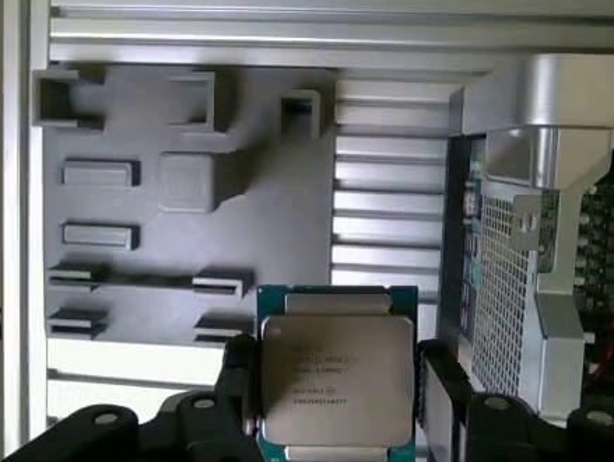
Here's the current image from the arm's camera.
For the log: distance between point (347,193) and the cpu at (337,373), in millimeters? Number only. 261
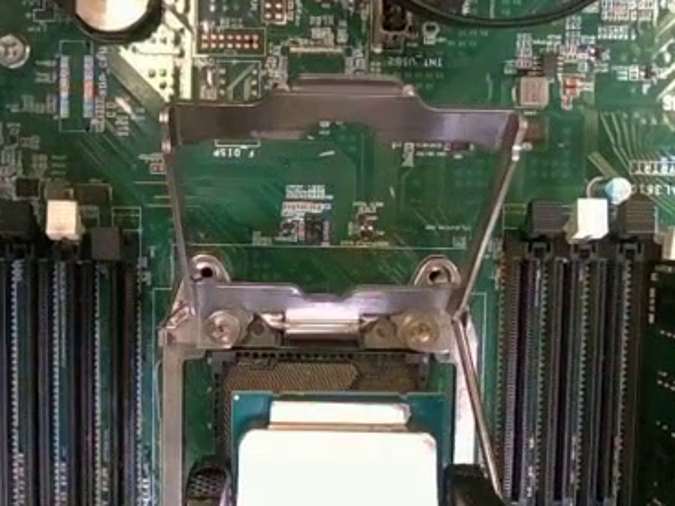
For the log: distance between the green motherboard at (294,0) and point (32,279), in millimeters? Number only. 90
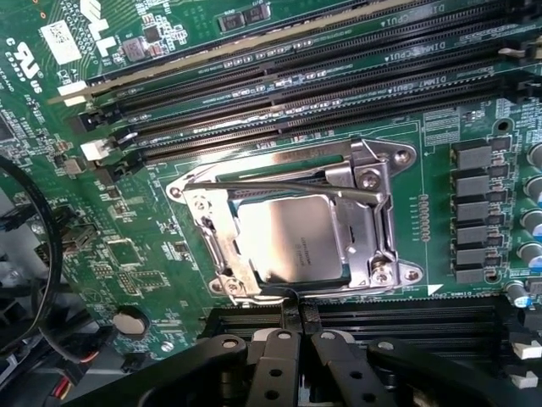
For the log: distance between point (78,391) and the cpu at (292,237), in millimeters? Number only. 194
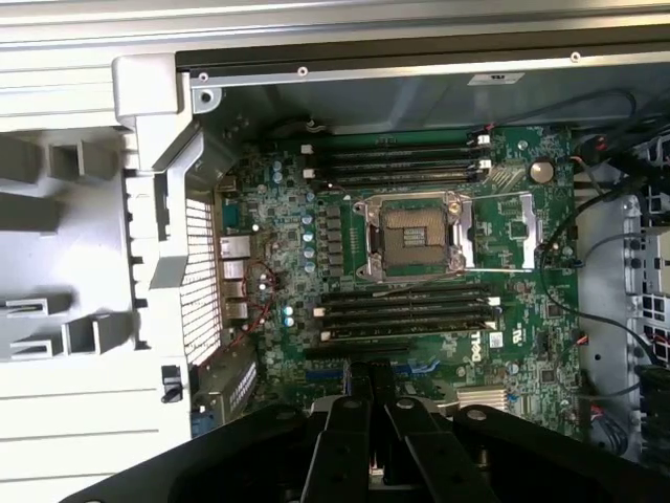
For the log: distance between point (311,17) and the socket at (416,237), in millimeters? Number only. 224
